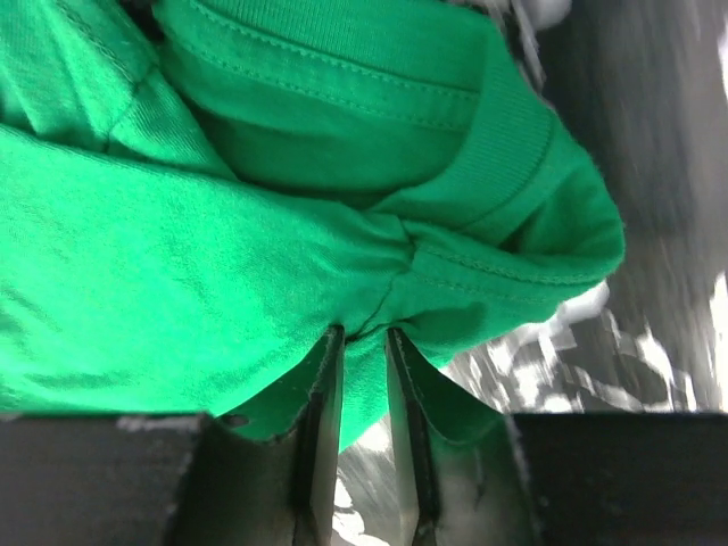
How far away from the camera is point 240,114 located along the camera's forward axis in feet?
0.390

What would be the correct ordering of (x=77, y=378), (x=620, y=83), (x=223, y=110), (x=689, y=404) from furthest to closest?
(x=77, y=378), (x=689, y=404), (x=223, y=110), (x=620, y=83)

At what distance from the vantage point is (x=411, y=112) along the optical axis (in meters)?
0.111

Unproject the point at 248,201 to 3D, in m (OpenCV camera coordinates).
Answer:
(-0.035, -0.022, 0.131)

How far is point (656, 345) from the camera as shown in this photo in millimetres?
136

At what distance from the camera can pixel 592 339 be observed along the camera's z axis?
0.139 meters

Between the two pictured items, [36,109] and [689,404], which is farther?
[689,404]

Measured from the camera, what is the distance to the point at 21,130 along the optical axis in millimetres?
132

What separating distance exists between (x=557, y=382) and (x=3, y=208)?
0.199 metres

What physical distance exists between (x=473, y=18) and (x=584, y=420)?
0.091 meters

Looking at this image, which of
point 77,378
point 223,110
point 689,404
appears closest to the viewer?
point 223,110

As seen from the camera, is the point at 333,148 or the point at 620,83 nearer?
the point at 620,83

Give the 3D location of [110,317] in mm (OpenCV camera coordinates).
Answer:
(-102, 16, 174)

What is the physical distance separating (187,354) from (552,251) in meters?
0.139

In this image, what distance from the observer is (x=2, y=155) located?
13.6 centimetres

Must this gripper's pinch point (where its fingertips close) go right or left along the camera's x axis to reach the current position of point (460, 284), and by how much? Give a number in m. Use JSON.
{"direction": "right", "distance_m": 0.027}

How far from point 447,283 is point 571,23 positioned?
0.221ft

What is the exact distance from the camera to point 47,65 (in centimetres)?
12.0

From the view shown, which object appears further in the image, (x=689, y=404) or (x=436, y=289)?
(x=689, y=404)

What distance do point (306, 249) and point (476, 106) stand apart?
0.203 ft

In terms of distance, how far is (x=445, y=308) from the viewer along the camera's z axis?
13.1cm

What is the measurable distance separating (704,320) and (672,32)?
3.21 inches

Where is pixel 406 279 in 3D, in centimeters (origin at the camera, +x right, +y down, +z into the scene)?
(1.1, 0.0, 13.0)

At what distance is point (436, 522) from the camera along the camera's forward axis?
71 mm

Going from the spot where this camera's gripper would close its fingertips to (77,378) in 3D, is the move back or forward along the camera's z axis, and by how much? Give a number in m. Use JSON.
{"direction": "forward", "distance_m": 0.049}

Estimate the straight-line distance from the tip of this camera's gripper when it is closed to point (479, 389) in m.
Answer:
0.050

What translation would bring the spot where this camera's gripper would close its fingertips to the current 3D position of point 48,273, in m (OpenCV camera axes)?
(-0.118, -0.021, 0.016)
